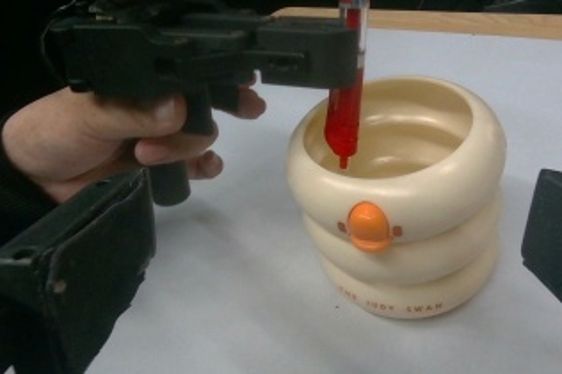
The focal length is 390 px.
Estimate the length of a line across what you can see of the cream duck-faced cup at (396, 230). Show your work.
Real size ≈ 12.5 cm
Endpoints: (396, 77), (396, 317)
Apparent size = 317 - 77 = 240 px
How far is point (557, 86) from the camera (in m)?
0.32
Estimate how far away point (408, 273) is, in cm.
17.1
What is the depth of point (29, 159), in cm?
20.7
